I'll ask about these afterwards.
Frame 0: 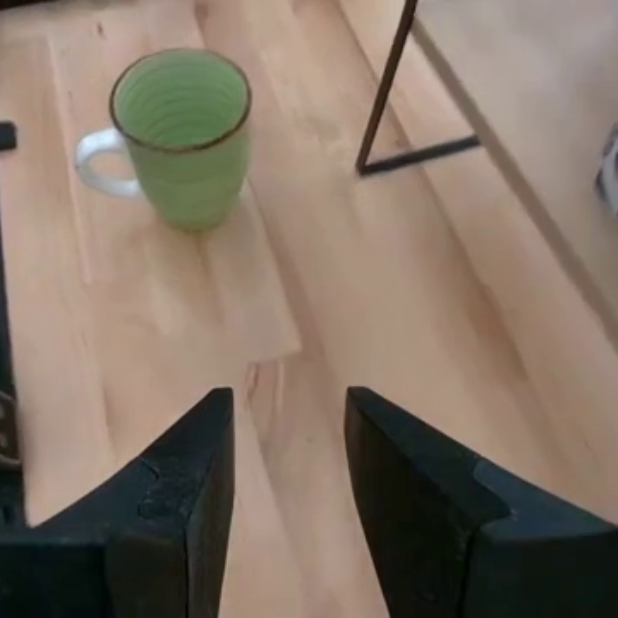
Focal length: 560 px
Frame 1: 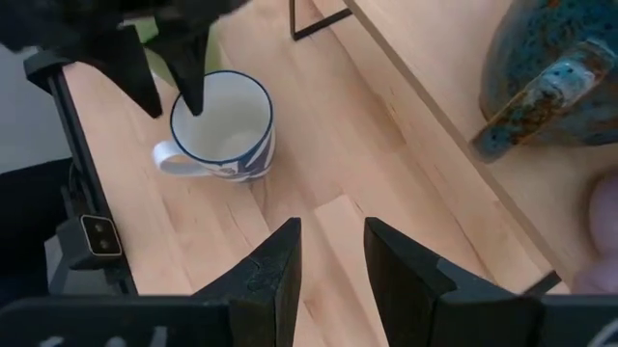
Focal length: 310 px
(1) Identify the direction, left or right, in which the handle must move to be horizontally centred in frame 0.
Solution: Right
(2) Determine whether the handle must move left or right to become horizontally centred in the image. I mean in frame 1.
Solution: Left
